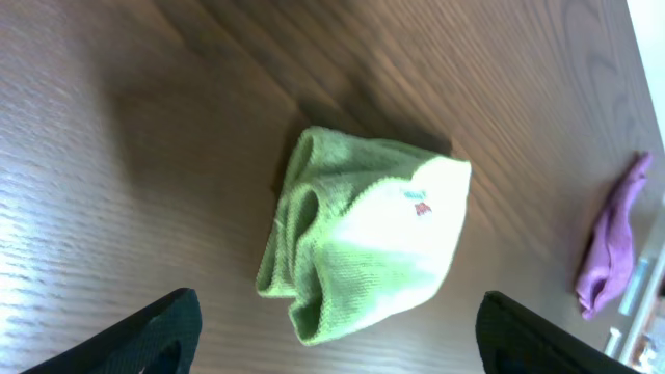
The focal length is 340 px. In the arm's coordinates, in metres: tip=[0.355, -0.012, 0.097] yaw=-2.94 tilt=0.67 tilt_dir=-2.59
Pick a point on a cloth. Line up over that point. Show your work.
Cloth: pixel (372, 203)
Where the gripper would land: (210, 209)
Gap right in the image ≈ 0.065 m
Gap up in the image ≈ 0.006 m
Image right, in the arm's axes = (cos(yaw), sin(yaw)) = (cos(-2.94), sin(-2.94)) = (-0.980, -0.200)
Image up, in the arm's axes = (-sin(yaw), cos(yaw)) = (0.200, -0.980)
Move = gap right × image right + gap up × image up = 0.065 × (-0.980, -0.200) + 0.006 × (0.200, -0.980) = (-0.062, -0.019) m
Target = tip + move = (0.355, -0.012) + (-0.062, -0.019) = (0.293, -0.031) m
Length of the move = √((-0.062)² + (-0.019)²) = 0.065 m
Lined up already (within 0.02 m)? 0.065 ≥ 0.02, so no
